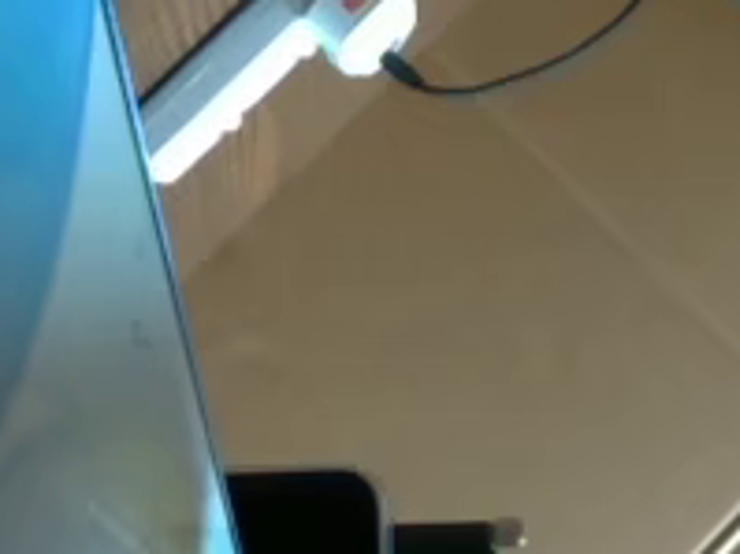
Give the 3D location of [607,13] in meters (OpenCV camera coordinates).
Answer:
(0.197, -0.220, 1.001)

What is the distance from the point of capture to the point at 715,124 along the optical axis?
0.995 meters

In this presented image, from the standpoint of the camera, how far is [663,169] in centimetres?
98.9

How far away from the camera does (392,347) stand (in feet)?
3.172

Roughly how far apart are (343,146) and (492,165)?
122mm

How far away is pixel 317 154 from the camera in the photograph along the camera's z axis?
0.983 m

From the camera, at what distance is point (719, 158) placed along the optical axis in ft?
3.250

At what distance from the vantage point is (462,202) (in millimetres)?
985

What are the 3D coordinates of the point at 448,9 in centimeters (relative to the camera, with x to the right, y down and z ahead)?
(6.0, -21.0, 94.0)

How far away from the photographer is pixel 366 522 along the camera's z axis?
0.652 ft

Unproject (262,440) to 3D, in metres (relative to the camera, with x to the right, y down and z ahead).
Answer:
(-0.085, 0.127, 0.953)

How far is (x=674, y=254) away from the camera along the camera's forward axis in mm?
979

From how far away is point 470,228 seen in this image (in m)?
0.982
